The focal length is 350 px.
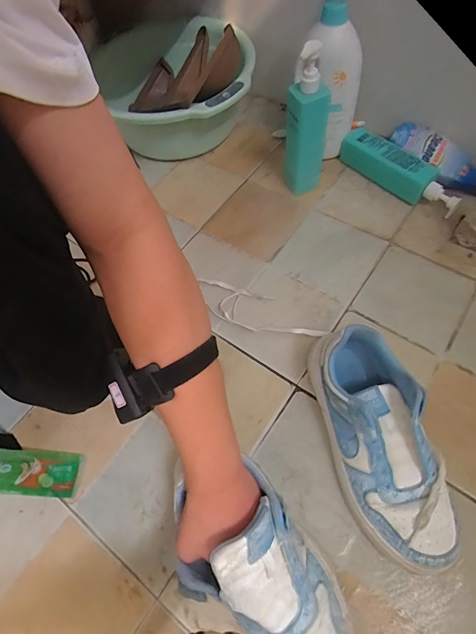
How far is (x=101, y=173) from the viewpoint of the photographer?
0.225 metres

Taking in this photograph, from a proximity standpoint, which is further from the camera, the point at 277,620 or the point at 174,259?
the point at 277,620

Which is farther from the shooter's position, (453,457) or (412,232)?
(412,232)

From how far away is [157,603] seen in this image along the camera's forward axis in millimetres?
392

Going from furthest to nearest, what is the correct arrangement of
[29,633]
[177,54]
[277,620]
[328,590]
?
1. [177,54]
2. [29,633]
3. [328,590]
4. [277,620]

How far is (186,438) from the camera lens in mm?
304

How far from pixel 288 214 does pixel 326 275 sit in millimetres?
165

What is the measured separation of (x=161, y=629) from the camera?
384mm

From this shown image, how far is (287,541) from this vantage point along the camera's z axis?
1.082 ft

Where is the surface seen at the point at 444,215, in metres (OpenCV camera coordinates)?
(0.389, -0.191, 0.651)

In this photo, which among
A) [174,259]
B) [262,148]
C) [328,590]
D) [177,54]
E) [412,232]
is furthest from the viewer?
[177,54]

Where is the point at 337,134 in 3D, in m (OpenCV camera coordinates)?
(0.200, -0.365, 0.695)

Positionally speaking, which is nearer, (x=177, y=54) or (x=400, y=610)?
(x=400, y=610)

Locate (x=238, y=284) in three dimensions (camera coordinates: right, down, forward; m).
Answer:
(0.000, -0.054, 0.576)

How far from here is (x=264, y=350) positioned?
0.524 m

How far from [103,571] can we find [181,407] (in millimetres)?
275

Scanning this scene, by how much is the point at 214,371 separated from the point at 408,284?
1.341 ft

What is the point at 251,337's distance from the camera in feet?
1.749

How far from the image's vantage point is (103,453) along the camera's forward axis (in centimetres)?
47.6

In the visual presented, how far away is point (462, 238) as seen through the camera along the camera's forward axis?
0.618 metres

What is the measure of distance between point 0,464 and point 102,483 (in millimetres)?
140

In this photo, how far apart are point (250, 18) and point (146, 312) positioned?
0.912 meters

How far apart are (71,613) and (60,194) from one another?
459 millimetres
